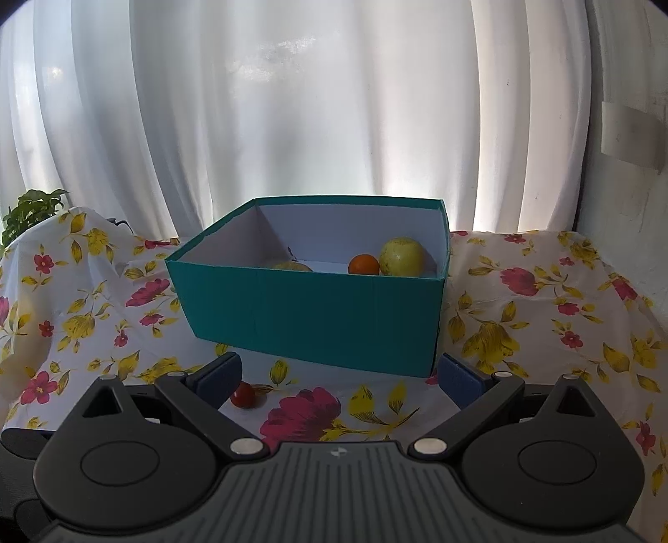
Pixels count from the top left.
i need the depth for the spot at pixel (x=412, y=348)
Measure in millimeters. 262 mm.
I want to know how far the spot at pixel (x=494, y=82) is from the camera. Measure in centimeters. 37.1 cm.
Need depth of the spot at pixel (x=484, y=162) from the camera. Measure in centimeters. 45.9 cm.
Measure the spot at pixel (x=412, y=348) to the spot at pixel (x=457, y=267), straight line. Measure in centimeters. 22.7 cm.
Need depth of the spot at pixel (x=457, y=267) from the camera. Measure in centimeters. 44.2 cm.
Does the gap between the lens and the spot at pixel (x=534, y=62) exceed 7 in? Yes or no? Yes.
